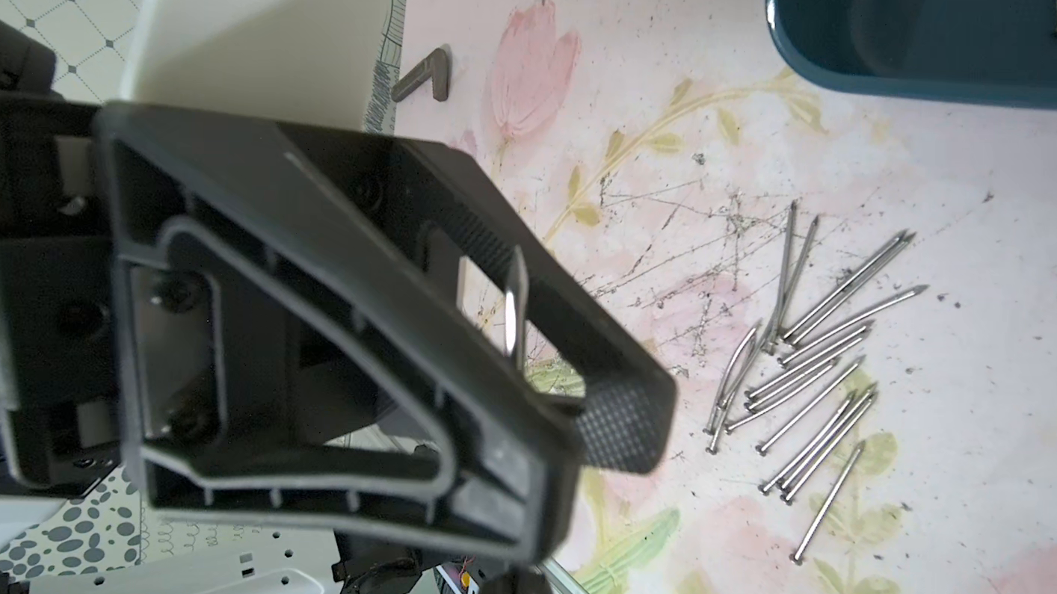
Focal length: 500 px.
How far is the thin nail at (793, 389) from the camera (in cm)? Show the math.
Physical size: about 7.0 cm
Opposite edges: (726, 432), (835, 364)
Size in pixels = sqrt((835 - 726)^2 + (432 - 364)^2) = 128 px
Distance from the camera = focal length * physical size / size in pixels = 500 * 7.0 / 128 = 27.3 cm
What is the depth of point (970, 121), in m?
0.222
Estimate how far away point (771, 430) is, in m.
0.291
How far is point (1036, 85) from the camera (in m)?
0.202
